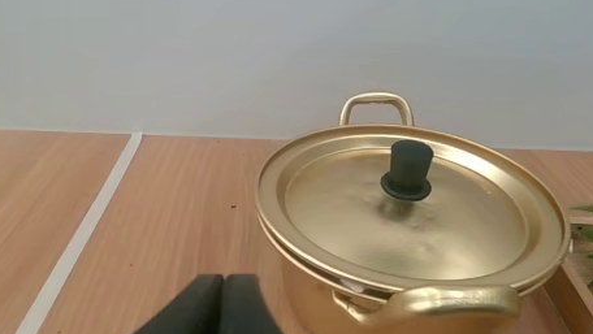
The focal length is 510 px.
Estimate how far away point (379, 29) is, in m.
0.437
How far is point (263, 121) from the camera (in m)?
0.487
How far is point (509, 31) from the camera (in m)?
0.435
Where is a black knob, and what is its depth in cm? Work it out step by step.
Position in the image: (406, 168)
Opposite edges: (403, 200), (410, 141)
Size in pixels = sqrt((410 - 403)^2 + (200 - 141)^2) = 59 px
Real size: about 3.3 cm
Distance = focal length * real size / size in pixels = 510 * 3.3 / 59 = 28.5 cm
